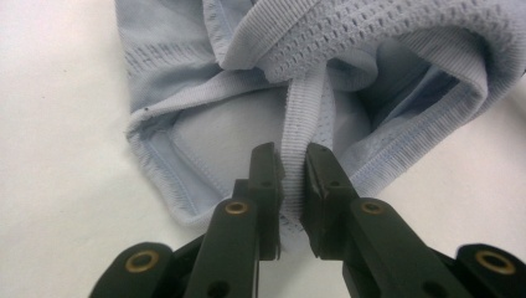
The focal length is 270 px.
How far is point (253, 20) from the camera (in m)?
0.09
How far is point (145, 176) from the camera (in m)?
0.13
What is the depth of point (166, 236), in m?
0.13
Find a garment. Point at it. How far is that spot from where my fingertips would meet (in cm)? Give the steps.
Where the fingertips would meet: pixel (285, 167), depth ~ 11.4 cm
Garment: pixel (360, 77), depth ~ 15.8 cm
Forward = object depth - fingertip depth = 15.8 - 11.4 = 4.4 cm
Right of the fingertips ~ 4.8 cm
Down from the fingertips ~ -5.0 cm
Total distance = sqrt(forward**2 + right**2 + down**2) = sqrt(4.4**2 + 4.8**2 + (-5.0)**2) = 8.2 cm
